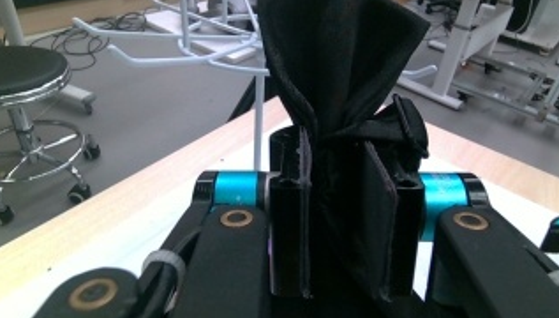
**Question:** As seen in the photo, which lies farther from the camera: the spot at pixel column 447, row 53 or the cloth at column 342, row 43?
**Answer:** The spot at pixel column 447, row 53 is further.

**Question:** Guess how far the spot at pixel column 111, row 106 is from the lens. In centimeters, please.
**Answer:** Depth: 167.6cm.

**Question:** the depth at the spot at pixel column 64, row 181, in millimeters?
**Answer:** The camera is 1292mm from the spot at pixel column 64, row 181.

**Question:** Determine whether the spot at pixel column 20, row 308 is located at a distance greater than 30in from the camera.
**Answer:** no

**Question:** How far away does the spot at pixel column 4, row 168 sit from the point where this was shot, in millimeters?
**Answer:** The depth is 1240mm.

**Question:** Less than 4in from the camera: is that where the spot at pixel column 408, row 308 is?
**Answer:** yes

